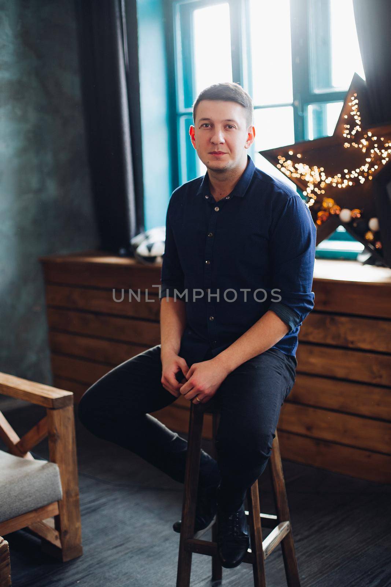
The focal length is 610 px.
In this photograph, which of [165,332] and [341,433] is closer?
[165,332]

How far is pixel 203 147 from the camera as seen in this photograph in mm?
1740

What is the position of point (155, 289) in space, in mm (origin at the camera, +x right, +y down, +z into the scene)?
(-206, -20, 3137)

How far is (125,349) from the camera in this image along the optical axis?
3.34 metres

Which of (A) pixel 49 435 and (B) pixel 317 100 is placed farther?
(B) pixel 317 100

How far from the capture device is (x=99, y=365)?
11.5 ft

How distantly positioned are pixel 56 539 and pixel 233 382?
935mm

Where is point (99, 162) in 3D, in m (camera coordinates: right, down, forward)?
(-0.57, -0.78, 3.65)

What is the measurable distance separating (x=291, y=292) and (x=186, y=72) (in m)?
2.37

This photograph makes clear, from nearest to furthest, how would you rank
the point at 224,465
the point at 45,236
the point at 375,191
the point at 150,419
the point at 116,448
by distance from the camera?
the point at 224,465 → the point at 150,419 → the point at 375,191 → the point at 116,448 → the point at 45,236

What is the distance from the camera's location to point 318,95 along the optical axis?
303 centimetres

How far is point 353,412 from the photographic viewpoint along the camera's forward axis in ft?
8.34

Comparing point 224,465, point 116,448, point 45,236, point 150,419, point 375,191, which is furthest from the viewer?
point 45,236

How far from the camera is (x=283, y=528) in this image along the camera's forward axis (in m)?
1.75

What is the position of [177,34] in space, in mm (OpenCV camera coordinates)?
(-108, -1520, 3613)

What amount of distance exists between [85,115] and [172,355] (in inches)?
91.3

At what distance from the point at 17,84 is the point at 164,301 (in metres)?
2.01

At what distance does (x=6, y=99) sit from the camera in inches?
132

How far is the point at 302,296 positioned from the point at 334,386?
1008 mm

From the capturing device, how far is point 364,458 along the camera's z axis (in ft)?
8.34

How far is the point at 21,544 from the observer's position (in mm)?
2217

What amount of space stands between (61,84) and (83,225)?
0.83m

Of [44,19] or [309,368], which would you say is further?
[44,19]
